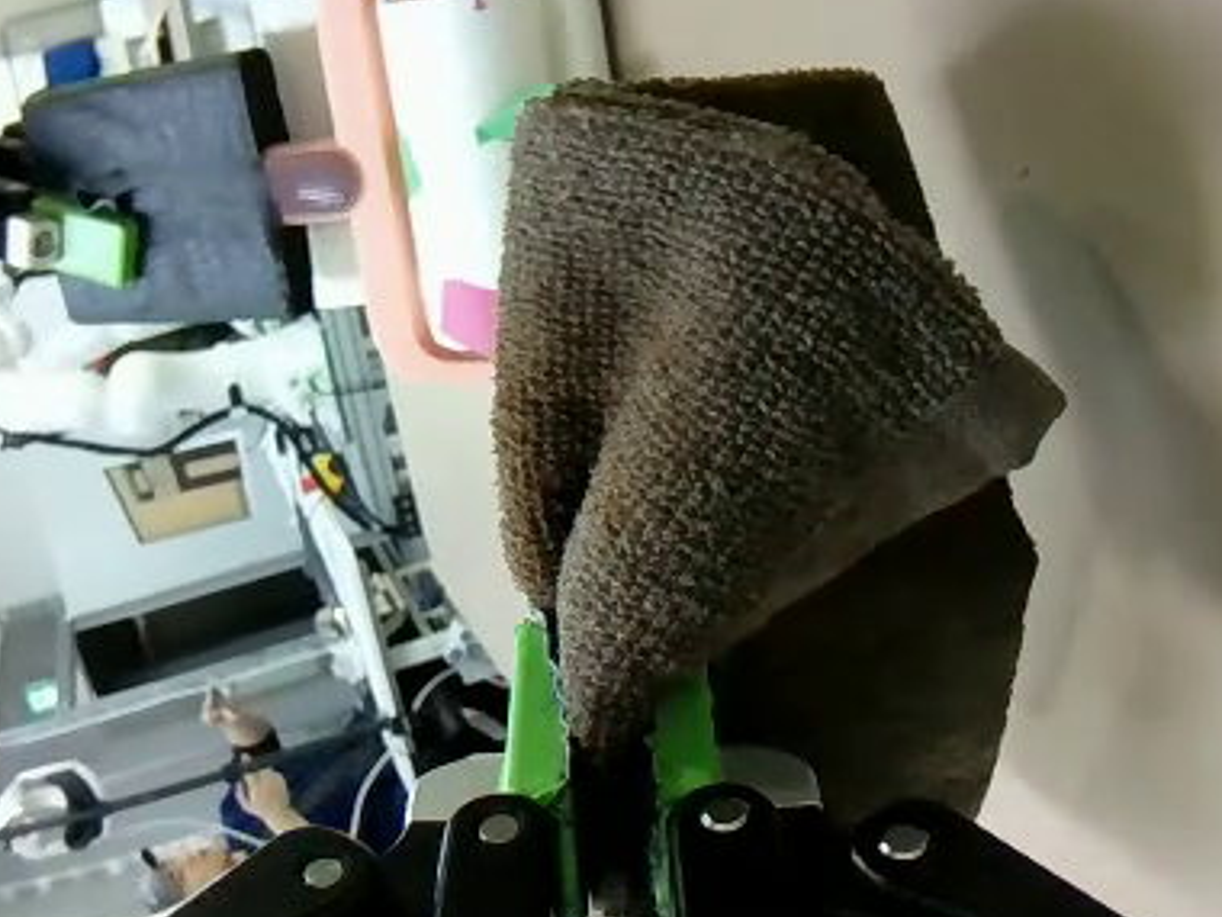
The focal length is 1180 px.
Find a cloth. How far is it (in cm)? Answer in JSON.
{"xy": [776, 416], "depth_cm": 12.7}
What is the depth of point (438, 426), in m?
0.70
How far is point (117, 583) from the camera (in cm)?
564.3
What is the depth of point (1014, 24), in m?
0.18
